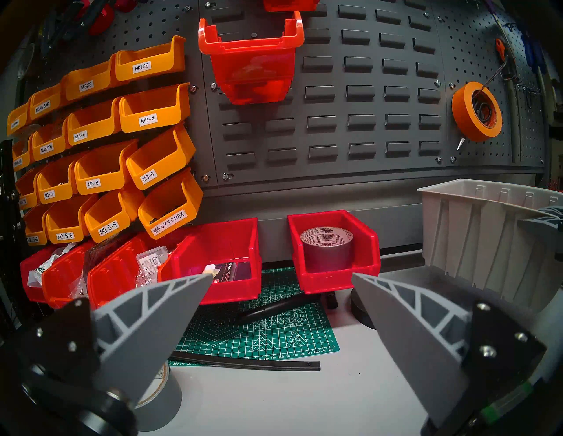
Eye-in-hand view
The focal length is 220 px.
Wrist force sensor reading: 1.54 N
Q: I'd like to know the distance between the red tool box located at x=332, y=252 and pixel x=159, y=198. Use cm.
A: 30.3 cm
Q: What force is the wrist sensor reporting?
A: 1.54 N
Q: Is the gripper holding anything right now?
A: No, its jaws are open and empty.
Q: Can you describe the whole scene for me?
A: An open two-jawed gripper faces a white work surface with a green cutting mat, red bins and rolls of tape. Behind it is a dark louvred panel with rows of labelled orange bins on the left and a red bin hanging higher up. A roll of orange material hangs on the right, above a pale grey plastic container.
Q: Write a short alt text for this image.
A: Open gripper facing a workbench with storage bins
